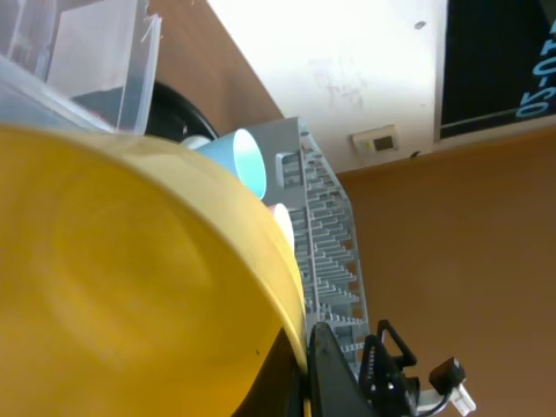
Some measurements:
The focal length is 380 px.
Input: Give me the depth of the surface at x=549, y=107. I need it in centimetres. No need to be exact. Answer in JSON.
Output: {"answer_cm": 96}
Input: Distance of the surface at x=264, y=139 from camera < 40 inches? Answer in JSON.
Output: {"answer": true}
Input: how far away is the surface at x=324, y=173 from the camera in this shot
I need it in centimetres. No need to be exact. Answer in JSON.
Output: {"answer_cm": 87}
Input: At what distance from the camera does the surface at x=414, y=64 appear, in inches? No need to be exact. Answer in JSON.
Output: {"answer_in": 31}
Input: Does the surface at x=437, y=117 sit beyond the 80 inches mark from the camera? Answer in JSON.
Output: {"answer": false}
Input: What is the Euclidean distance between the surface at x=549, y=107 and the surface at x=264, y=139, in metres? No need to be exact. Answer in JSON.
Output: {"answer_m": 0.85}
